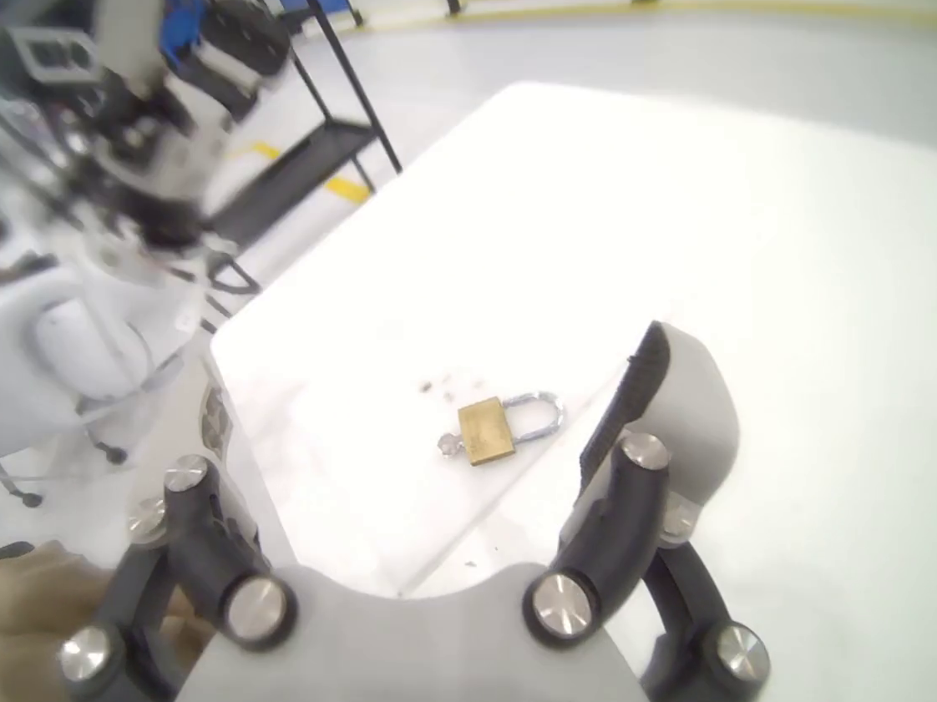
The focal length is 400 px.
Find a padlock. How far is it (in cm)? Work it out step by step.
Pixel: (487, 436)
Edges: (437, 445), (564, 407)
Span in the image = √((564 − 437)² + (445 − 407)²) = 133 px
Real span ≈ 10.1 cm
Distance = focal length × real span ÷ span in the image = 400 × 10.1 ÷ 133 = 30.4 cm
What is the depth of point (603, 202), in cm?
38.9
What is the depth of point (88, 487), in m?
1.40
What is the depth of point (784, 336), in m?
0.26
